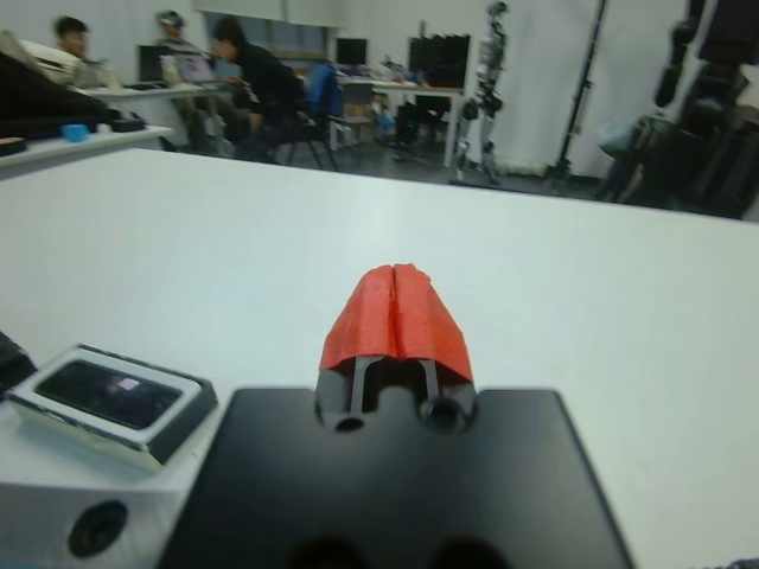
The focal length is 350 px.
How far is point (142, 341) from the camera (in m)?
0.265
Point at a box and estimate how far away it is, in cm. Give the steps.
Location: (133, 409)
Edge pixels: (95, 450), (125, 359)
Size in pixels = √((125 - 95)² + (450 - 359)²) = 96 px
Real size ≈ 5.6 cm
Distance from the camera = focal length · real size / size in pixels = 350 · 5.6 / 96 = 20.4 cm
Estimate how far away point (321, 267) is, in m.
0.380
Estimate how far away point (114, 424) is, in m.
0.179
